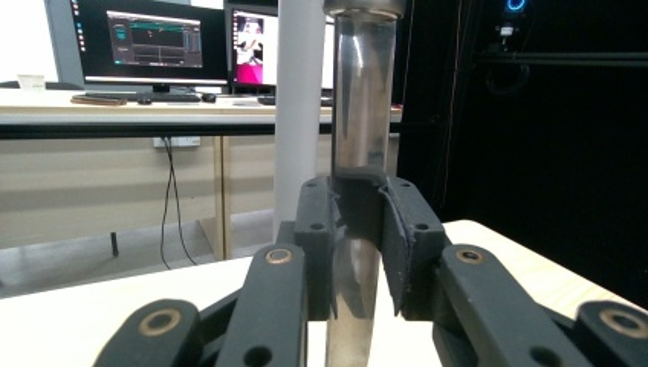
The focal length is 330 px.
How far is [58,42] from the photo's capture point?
10.396 feet

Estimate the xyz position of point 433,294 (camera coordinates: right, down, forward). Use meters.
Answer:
(0.026, 0.026, 0.078)

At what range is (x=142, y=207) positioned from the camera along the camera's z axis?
1291 mm

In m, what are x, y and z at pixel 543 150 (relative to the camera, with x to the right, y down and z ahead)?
(0.790, -0.116, 1.182)

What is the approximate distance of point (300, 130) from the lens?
0.441 feet

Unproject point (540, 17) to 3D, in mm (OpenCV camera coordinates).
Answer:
(756, -577, 1145)

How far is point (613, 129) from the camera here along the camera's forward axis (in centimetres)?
98.9

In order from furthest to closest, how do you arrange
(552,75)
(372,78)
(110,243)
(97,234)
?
1. (110,243)
2. (97,234)
3. (552,75)
4. (372,78)

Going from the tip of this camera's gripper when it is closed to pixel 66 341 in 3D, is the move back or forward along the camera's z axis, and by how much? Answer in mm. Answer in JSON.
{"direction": "forward", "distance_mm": 213}

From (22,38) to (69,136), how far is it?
3.226m

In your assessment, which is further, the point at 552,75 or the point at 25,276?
the point at 25,276

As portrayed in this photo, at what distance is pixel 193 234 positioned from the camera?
1.718 m

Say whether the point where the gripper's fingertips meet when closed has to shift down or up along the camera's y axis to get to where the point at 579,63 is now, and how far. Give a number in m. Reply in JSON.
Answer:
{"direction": "up", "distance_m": 0.372}

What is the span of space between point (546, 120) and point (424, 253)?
1347mm

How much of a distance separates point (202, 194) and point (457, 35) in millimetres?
1203

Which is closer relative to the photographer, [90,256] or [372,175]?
[372,175]

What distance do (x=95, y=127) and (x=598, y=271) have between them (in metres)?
1.544

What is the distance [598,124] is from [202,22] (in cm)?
156.1

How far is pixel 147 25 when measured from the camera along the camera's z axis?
1374 mm

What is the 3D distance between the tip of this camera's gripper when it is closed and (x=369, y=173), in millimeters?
18

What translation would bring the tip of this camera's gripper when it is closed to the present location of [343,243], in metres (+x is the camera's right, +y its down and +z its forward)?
(-0.005, 0.011, -0.014)

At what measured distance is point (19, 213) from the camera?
3.647ft

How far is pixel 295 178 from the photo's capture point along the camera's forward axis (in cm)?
13.9

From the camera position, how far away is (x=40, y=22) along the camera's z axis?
301.8 centimetres

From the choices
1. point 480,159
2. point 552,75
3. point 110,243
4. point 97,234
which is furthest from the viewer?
point 110,243

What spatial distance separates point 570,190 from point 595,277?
0.947ft

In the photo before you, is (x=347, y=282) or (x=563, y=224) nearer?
(x=347, y=282)
